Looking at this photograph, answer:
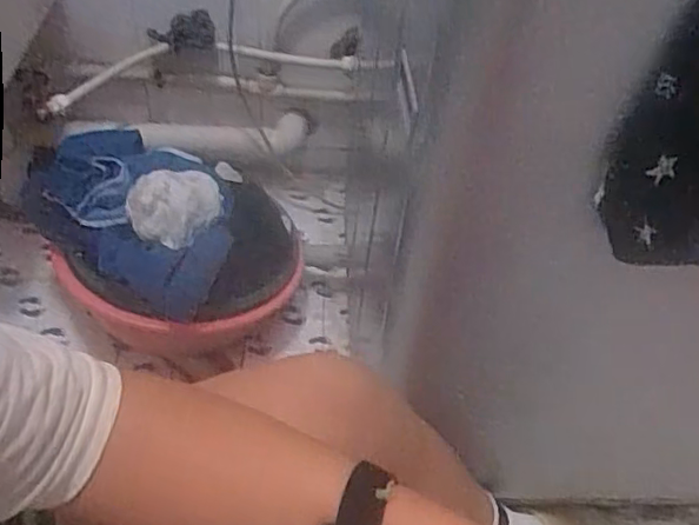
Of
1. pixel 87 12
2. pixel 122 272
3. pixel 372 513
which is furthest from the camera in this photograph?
pixel 87 12

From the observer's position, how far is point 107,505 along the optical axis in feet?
1.187

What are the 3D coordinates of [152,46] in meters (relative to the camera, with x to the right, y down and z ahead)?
(-0.337, -0.369, 1.222)

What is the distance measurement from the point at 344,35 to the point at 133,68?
369 millimetres

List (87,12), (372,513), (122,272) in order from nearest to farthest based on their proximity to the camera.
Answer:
(372,513)
(122,272)
(87,12)

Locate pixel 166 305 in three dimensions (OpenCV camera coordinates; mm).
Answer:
(-237, 56, 926)

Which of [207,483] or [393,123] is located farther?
[393,123]

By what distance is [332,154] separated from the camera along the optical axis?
133.0 cm

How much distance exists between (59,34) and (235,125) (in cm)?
32.3

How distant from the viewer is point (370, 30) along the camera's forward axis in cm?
112.0

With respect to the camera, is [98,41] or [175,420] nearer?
[175,420]

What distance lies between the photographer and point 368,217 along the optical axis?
128.9 cm

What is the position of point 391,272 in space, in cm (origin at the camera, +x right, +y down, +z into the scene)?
(6.7, 1.6, 114.9)

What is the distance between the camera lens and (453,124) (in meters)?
1.181

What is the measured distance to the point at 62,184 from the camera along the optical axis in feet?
3.154

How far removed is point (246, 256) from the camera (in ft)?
3.139

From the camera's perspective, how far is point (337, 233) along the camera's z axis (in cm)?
128.3

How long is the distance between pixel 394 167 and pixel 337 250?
0.252 metres

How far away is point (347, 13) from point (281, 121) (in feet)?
0.851

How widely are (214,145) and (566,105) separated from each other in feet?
1.988

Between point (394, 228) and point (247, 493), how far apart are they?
0.977 m

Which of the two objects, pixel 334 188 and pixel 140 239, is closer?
pixel 140 239

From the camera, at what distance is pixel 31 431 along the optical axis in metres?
0.336
